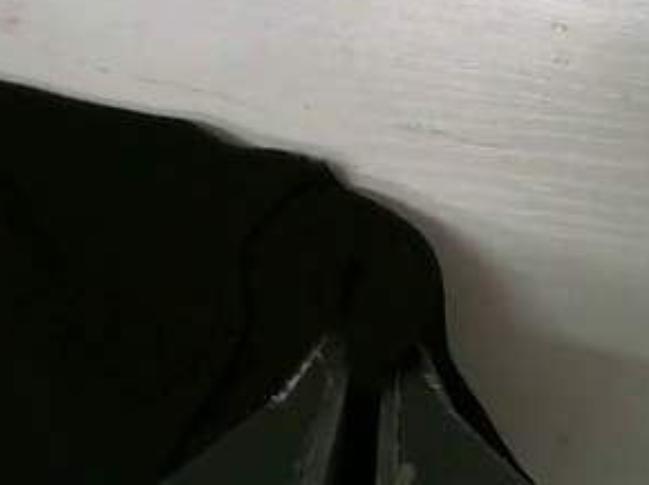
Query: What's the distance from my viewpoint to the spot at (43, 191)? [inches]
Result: 7.7 inches
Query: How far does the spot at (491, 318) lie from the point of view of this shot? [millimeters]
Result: 160 millimeters
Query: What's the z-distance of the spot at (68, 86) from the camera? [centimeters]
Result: 18.8 centimeters
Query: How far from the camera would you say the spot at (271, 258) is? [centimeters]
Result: 17.1 centimeters
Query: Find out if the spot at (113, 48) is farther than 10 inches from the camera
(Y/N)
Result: N
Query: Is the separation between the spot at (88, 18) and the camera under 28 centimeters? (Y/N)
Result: Y
